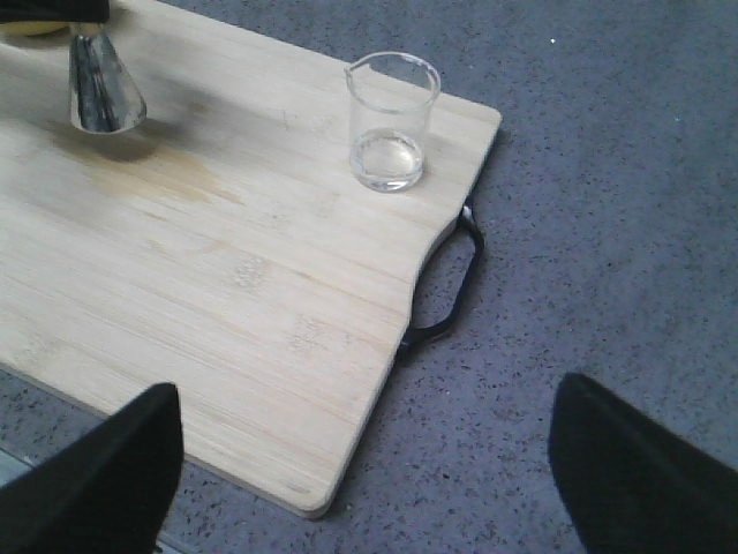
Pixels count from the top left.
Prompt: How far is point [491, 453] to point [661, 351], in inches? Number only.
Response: 4.4

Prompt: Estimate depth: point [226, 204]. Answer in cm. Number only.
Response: 31.3

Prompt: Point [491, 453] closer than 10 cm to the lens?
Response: nope

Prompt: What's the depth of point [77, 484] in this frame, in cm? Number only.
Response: 7.7

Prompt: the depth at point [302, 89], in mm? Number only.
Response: 377

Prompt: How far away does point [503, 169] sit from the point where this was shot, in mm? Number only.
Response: 371

